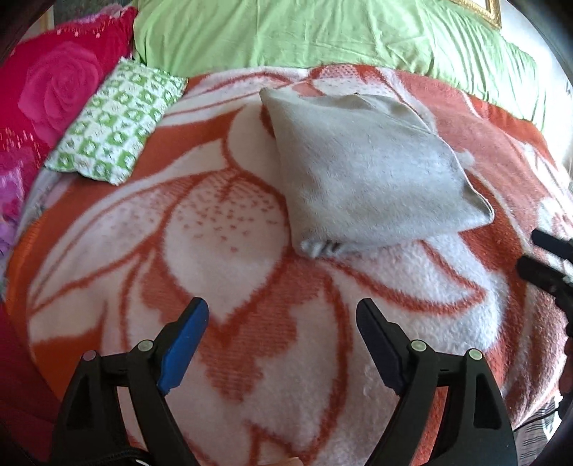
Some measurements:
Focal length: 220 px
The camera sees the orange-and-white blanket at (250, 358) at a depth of 0.160 meters.
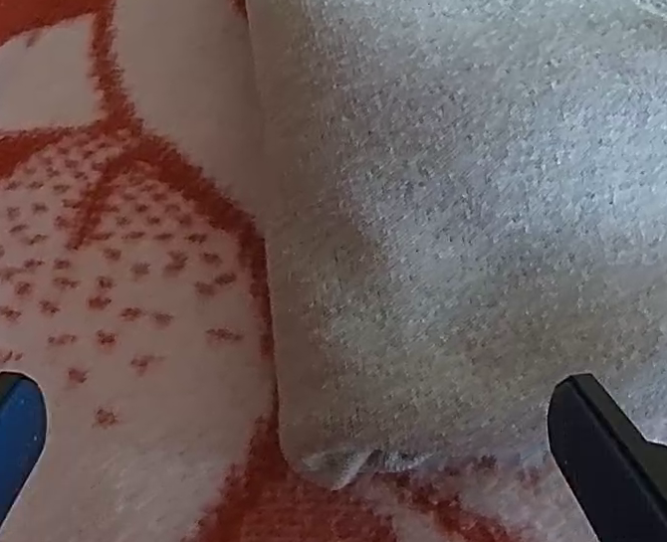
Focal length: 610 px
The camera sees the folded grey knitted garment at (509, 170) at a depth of 0.185 meters.
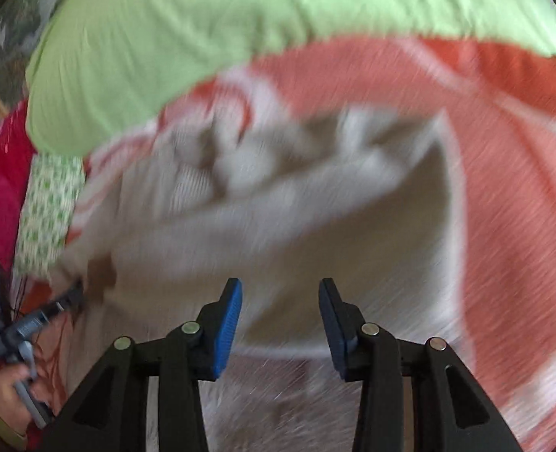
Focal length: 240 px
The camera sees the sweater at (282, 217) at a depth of 0.212 meters.
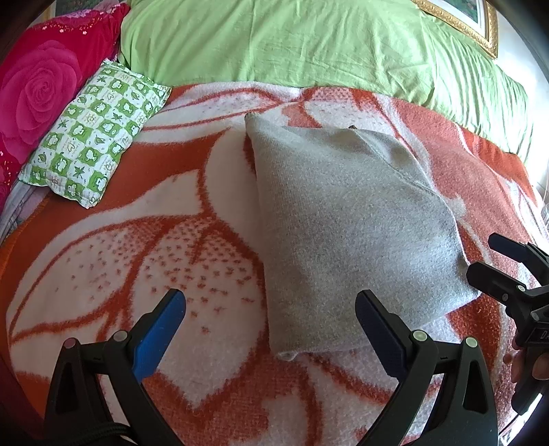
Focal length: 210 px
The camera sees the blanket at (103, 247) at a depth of 0.232 meters.
